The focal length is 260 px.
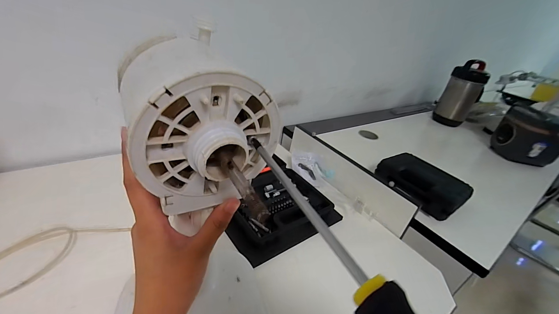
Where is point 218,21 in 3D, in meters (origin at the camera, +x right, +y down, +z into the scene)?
(-0.237, -0.529, 1.002)

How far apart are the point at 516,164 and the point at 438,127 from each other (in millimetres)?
388

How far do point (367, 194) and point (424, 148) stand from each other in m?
0.960

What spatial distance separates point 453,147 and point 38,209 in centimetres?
148.9

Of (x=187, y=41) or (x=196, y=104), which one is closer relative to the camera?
(x=196, y=104)

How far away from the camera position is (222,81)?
0.507 ft

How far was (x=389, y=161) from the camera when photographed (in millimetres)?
711

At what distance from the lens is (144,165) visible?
15.8cm

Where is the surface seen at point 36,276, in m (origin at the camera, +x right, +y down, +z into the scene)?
(-0.345, 0.170, 0.364)

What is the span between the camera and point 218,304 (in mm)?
334

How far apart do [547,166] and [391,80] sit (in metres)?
0.700

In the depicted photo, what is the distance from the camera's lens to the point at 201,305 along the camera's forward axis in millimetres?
330

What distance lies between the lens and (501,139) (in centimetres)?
103.4

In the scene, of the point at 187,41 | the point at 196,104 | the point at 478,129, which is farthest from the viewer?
the point at 478,129

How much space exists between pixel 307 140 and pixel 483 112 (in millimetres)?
1183

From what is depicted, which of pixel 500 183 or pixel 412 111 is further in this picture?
pixel 412 111

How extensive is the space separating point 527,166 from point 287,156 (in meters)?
0.906

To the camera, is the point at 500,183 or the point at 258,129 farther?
the point at 500,183

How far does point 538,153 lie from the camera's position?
95.0cm

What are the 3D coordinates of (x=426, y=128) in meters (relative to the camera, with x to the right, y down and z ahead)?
(0.777, -0.152, 1.359)

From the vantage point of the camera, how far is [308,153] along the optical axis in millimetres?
719

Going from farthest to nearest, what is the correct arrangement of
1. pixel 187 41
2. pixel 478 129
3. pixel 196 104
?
pixel 478 129 → pixel 187 41 → pixel 196 104

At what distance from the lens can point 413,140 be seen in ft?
4.637
